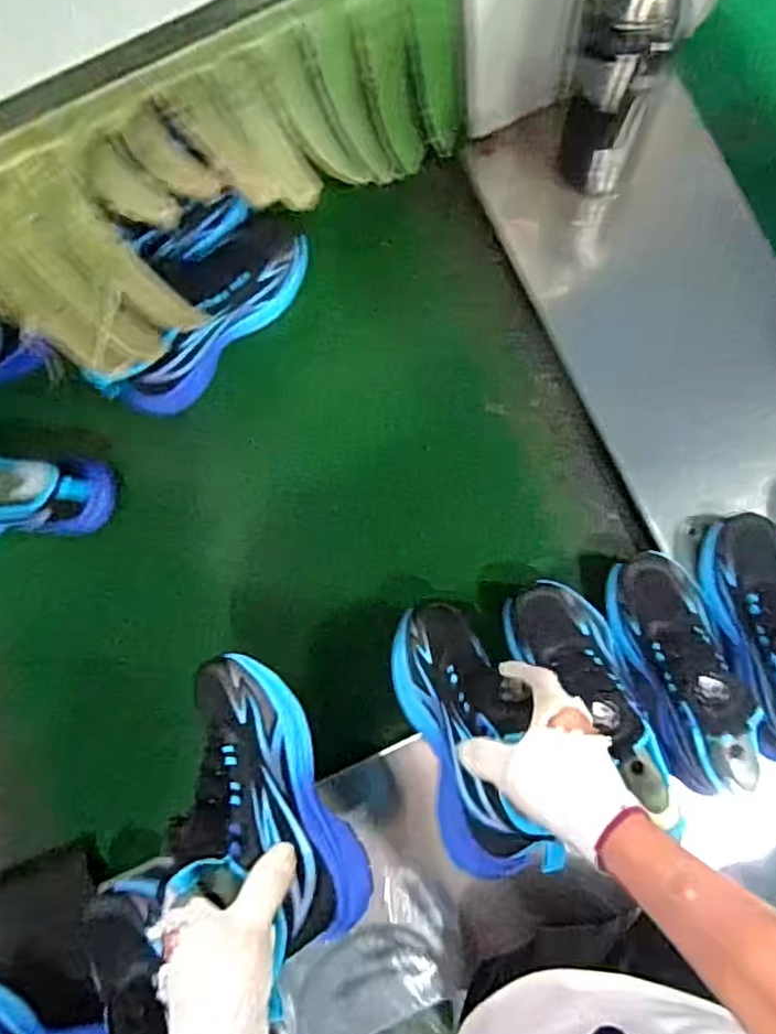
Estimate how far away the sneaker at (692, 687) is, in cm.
59.3
